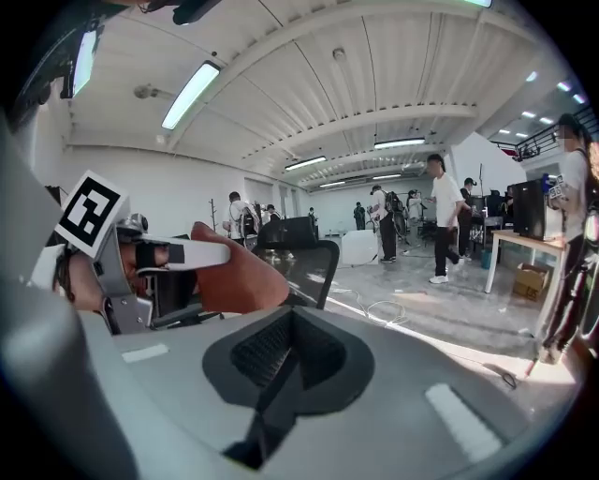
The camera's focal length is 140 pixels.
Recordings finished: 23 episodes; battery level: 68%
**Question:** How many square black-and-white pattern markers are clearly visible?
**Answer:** There is one square black-and-white marker.

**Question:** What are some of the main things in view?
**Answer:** People, a mesh-backed chair, a wooden table, a cardboard box, ceiling lights and a black-and-white marker

**Question:** The point at pixel column 235, row 273 — depth? [metres]
**Answer:** Depth: 0.16 m.

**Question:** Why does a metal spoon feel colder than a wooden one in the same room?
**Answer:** Metal conducts heat away from your hand faster than wood does.

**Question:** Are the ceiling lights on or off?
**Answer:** The ceiling lights are on.

**Question:** In this image, is the surface at column 330, row 234 over 2 m away from the camera? (Y/N)
**Answer:** Y

**Question:** Which is closer: the surface at column 229, row 133, the surface at column 417, row 245?
**Answer:** The surface at column 229, row 133 is nearer the lens.

**Question:** what is distance of the surface at column 305, row 150 to the camera
[metres]
**Answer:** The depth is 3.56 m.

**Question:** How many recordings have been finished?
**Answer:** 23 episodes

